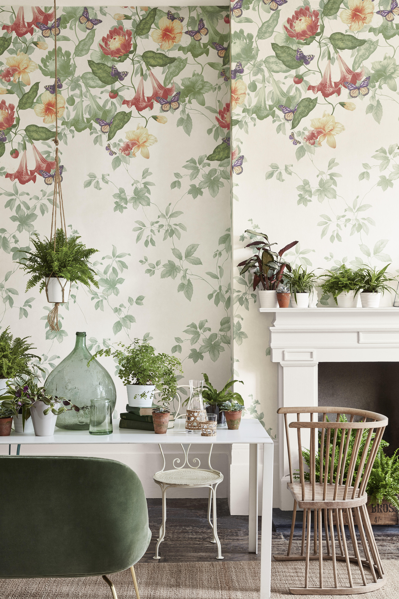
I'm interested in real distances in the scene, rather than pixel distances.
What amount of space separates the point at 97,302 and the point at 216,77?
1.76 metres

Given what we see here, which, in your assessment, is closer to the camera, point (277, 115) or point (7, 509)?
point (7, 509)

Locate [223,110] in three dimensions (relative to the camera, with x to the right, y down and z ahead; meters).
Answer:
(0.16, -1.30, 3.81)

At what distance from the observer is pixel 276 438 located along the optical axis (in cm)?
347

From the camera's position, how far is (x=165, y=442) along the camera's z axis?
2.26m

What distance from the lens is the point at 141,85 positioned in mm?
3812

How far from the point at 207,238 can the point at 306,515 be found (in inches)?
77.1

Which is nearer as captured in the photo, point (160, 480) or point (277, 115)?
point (160, 480)

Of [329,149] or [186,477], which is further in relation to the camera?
[329,149]

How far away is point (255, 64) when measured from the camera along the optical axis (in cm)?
355

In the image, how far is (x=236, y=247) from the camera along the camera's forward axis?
3532 mm

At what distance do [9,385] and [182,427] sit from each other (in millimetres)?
857

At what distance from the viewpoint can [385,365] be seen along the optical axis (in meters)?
3.78

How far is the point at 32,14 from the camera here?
12.5 ft

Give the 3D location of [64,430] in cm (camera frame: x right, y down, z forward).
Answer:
(-61, 59, 246)

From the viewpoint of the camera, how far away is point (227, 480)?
366 centimetres

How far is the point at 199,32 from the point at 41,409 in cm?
285

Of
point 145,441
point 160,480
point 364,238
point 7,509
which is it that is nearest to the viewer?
point 7,509

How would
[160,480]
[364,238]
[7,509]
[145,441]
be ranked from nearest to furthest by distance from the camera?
[7,509], [145,441], [160,480], [364,238]

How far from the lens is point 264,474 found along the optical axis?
2269 millimetres

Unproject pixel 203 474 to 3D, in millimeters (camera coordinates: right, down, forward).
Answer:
(23, 899, 2808)

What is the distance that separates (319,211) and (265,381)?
3.75 ft

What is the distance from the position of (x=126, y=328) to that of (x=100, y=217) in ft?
2.59
